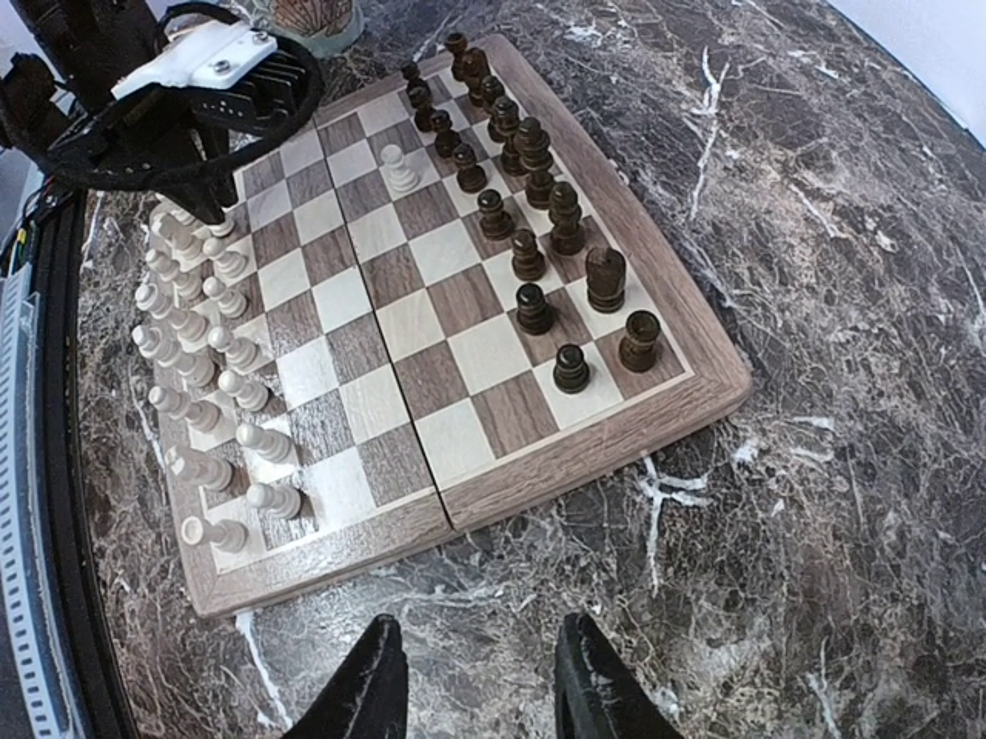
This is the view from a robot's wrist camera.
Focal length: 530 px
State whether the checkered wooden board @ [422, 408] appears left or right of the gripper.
left

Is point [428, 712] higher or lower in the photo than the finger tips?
lower

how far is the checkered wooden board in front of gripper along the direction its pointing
approximately 5.6 inches

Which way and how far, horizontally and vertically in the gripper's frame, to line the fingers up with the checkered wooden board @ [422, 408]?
1.0 inches to the left, 1.1 inches down

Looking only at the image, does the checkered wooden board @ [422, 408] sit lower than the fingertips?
no

